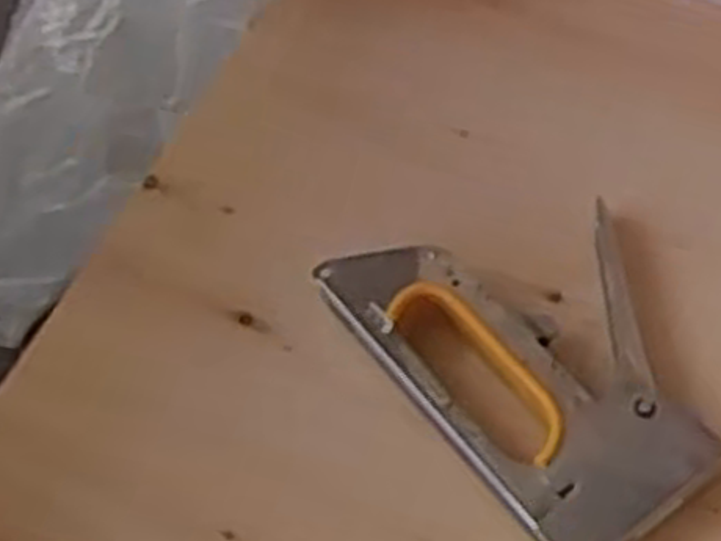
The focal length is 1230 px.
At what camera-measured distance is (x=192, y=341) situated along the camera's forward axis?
55.1 centimetres

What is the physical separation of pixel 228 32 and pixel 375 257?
8.51 inches

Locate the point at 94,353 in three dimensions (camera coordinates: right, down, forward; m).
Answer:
(-0.113, 0.037, 0.554)

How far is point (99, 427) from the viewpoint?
539mm

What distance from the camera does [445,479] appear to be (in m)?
0.485

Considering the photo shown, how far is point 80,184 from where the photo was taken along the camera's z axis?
69.0 cm

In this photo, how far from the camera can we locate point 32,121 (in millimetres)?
724

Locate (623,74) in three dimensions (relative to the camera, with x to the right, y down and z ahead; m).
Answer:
(0.124, -0.092, 0.576)

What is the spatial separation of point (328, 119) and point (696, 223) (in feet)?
0.610

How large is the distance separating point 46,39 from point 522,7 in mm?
298

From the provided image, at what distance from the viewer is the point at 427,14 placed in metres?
0.629

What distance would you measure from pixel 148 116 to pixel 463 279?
0.260 meters

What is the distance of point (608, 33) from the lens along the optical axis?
58.8 centimetres

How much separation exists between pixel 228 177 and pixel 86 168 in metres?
0.127

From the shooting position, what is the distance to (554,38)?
23.63 inches

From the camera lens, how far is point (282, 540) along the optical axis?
1.618 ft

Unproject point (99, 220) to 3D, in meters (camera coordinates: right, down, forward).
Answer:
(-0.135, -0.025, 0.683)

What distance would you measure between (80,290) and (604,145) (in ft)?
0.792
